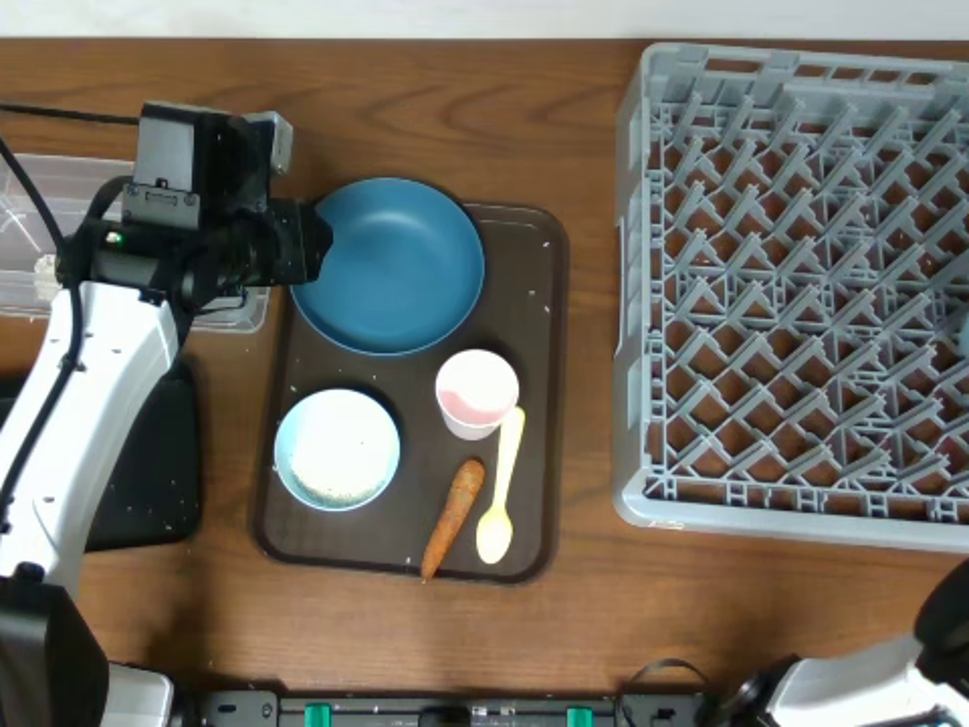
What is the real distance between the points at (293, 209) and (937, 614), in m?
0.481
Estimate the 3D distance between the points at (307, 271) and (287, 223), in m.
0.039
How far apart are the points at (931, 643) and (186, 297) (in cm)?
44.8
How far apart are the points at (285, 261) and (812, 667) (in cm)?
48.6
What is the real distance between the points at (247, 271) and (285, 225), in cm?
4.8
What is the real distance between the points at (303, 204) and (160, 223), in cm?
13.0
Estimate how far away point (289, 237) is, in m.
0.692
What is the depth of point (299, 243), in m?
0.689
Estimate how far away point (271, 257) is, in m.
0.695
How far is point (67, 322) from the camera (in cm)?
51.1
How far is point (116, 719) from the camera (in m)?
0.594
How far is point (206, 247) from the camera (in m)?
0.593
